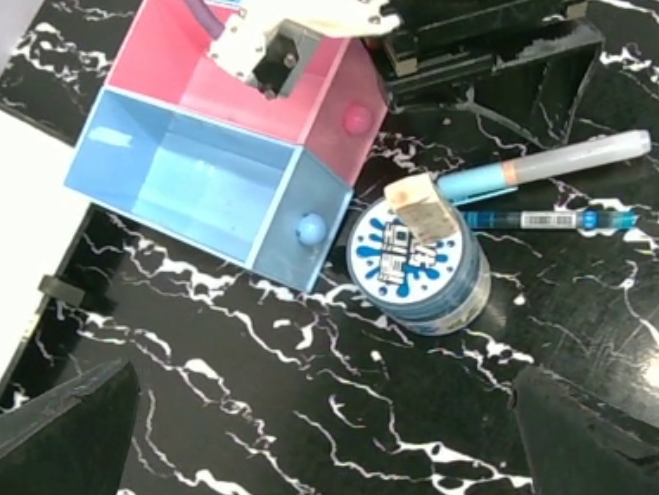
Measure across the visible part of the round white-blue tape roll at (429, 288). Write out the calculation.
True span ≈ 7.8 cm
Opposite edges: (348, 253), (487, 288)
Apparent span = √((487 - 348)² + (288 - 253)²) = 143 px
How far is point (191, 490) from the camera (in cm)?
43.1
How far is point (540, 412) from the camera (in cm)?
13.5
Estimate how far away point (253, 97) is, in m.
0.485
